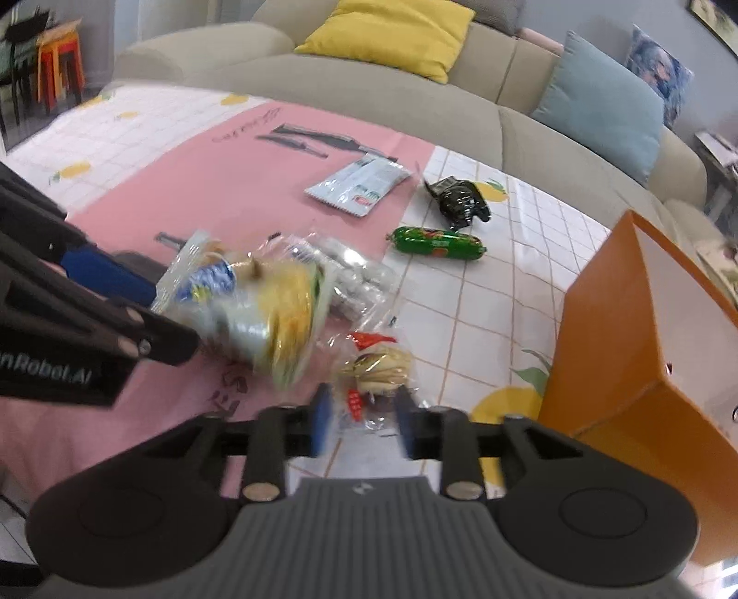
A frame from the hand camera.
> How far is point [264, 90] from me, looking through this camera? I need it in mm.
542 millimetres
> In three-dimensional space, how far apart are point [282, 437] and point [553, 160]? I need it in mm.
766 millimetres
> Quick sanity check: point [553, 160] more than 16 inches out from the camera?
yes
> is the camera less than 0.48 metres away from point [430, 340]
yes
